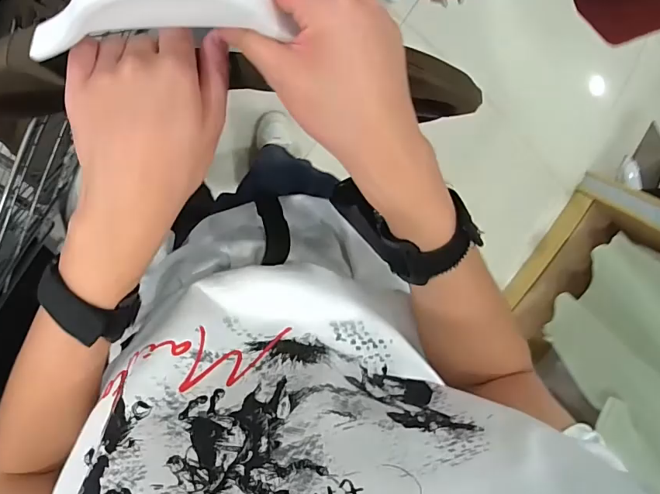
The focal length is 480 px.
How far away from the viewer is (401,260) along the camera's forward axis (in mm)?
291

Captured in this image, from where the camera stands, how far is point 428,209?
26.3 centimetres

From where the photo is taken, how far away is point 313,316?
0.325m

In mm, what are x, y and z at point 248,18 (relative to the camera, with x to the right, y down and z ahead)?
(-32, -106, 202)

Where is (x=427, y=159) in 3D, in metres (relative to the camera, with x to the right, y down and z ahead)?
(0.057, -0.048, 0.264)

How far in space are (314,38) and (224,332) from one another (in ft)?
0.628

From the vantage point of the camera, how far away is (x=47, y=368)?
253 millimetres

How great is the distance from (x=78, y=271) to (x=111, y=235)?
0.030 metres

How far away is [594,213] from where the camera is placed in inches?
57.28

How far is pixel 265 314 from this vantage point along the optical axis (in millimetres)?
320

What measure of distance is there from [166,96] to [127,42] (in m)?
0.060

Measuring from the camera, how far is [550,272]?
154.4cm

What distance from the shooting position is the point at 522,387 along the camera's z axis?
0.299 m

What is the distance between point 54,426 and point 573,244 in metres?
1.628

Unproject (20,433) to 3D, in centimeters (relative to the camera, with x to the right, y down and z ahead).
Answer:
(-20.2, 13.1, 25.5)

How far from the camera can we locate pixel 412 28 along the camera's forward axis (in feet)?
4.357

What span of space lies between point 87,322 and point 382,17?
230 mm
